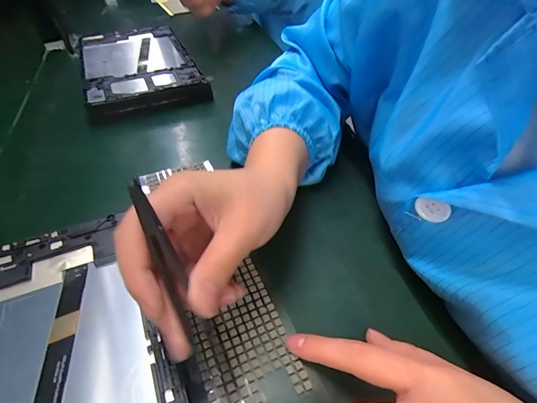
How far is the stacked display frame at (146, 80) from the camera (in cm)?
47.8
